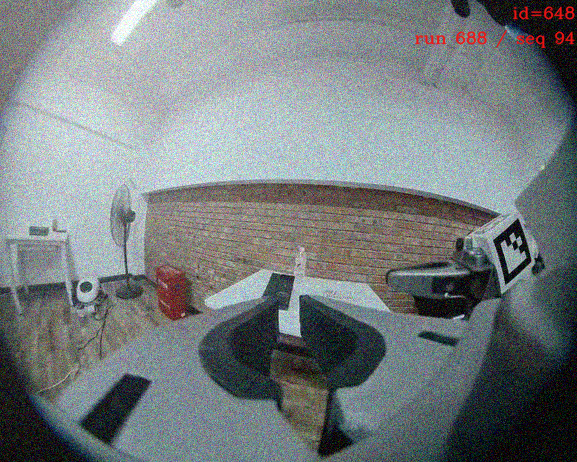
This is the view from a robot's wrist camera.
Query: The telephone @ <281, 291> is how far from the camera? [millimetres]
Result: 570
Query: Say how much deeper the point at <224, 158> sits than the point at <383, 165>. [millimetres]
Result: 306
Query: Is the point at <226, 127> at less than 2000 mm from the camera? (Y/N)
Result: Y
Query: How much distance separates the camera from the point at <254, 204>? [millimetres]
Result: 1119
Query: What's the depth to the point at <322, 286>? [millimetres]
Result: 806
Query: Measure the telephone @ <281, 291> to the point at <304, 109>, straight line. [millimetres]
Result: 1306
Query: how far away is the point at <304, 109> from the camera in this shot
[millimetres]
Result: 891
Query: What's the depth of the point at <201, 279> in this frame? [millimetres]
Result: 1235
